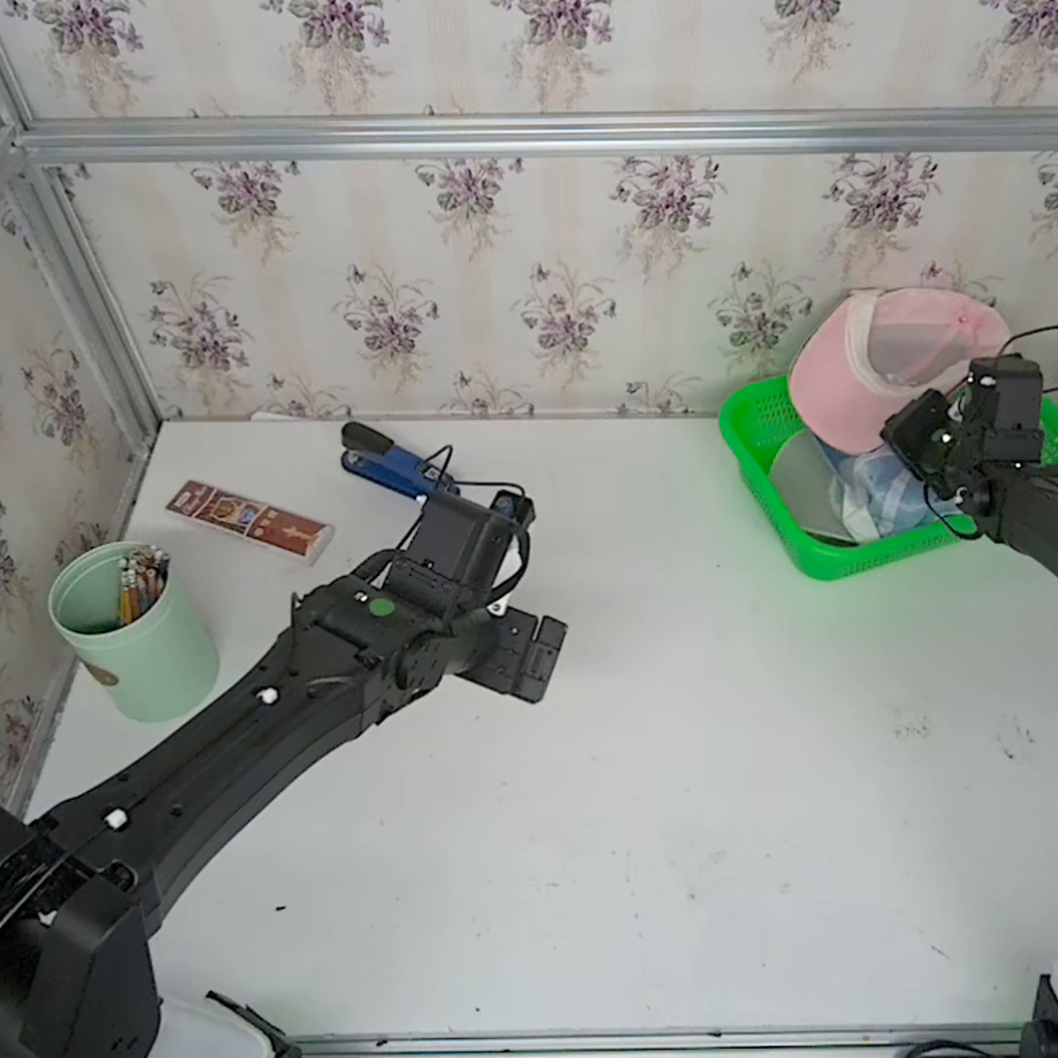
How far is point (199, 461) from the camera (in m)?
1.188
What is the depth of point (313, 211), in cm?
106.5
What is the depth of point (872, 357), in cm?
111.3
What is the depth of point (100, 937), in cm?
40.2
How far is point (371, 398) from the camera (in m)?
1.228
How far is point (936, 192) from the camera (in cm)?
105.2
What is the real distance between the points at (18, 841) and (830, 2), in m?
0.912
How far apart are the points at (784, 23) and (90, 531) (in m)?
0.924
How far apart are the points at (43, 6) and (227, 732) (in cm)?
75.3
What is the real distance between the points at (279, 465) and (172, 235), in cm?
28.2
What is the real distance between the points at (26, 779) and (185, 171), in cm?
63.3
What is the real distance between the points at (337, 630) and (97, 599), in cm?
47.1
